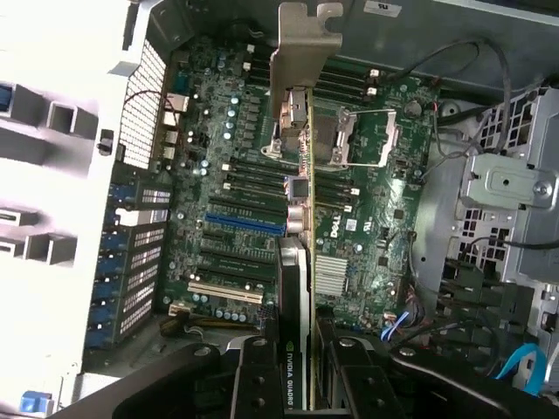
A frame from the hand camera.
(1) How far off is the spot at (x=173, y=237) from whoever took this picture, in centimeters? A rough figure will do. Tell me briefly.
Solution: Measured from the camera, the spot at (x=173, y=237) is 40 cm away.
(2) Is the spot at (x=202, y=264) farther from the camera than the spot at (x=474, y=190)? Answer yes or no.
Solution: yes
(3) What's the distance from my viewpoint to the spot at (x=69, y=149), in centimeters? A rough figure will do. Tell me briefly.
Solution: The camera is separated from the spot at (x=69, y=149) by 41 cm.
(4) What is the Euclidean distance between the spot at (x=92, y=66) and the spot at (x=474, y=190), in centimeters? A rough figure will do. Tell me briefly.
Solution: The distance of the spot at (x=92, y=66) from the spot at (x=474, y=190) is about 45 cm.
